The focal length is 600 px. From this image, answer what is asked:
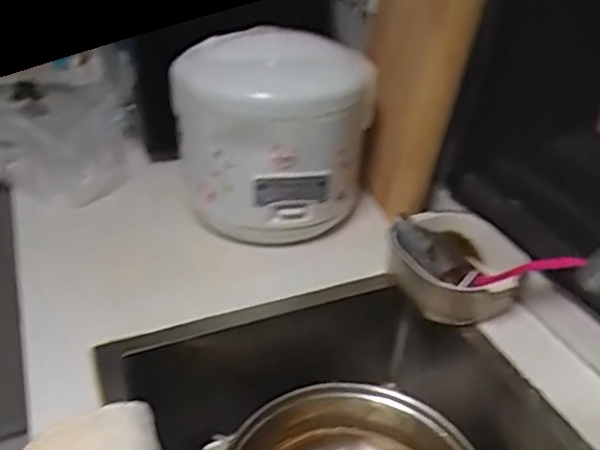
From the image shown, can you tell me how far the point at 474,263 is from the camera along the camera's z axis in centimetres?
74.1

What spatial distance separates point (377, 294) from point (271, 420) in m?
0.204

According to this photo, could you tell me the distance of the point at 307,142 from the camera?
69.8 centimetres

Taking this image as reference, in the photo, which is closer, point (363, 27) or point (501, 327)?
point (501, 327)

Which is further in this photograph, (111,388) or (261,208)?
(261,208)

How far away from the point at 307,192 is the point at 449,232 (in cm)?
19.3

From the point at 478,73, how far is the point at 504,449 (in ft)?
1.425

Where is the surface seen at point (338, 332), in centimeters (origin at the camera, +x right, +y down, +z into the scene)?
(5.0, 14.1, 77.7)

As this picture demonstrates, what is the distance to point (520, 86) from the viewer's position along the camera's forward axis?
73.1cm

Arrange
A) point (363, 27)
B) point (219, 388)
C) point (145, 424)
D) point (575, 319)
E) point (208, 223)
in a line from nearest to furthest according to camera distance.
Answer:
point (145, 424) < point (575, 319) < point (219, 388) < point (208, 223) < point (363, 27)

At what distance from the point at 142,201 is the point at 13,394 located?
903mm

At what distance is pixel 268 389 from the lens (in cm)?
78.1

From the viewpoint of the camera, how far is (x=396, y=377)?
2.776ft

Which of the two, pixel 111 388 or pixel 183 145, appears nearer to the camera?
pixel 111 388

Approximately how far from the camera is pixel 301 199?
78.3cm

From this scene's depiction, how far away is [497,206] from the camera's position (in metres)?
0.771

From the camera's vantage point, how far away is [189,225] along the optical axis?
88.3 cm

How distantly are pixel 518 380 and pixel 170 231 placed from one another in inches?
20.76

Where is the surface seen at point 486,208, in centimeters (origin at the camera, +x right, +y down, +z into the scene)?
(24.2, -2.1, 77.2)

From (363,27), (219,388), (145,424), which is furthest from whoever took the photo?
(363,27)

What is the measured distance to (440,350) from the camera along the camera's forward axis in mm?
826

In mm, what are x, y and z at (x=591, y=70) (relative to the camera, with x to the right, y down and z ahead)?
(346, -184, 707)

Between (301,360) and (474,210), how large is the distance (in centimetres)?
29.9
